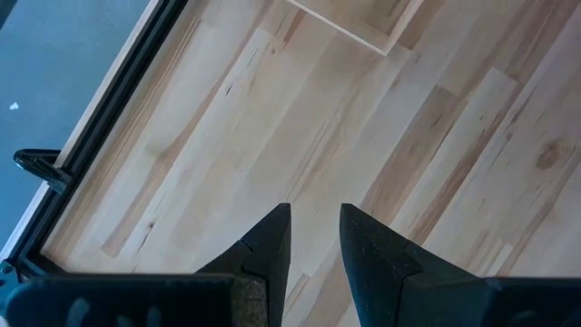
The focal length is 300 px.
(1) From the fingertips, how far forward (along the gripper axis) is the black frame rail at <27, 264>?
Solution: 207 millimeters
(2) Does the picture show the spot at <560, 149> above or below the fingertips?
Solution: above
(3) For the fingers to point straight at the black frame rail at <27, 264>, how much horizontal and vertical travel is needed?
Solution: 347 millimeters to the left; 189 millimeters down
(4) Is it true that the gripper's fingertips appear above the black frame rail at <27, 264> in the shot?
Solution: yes
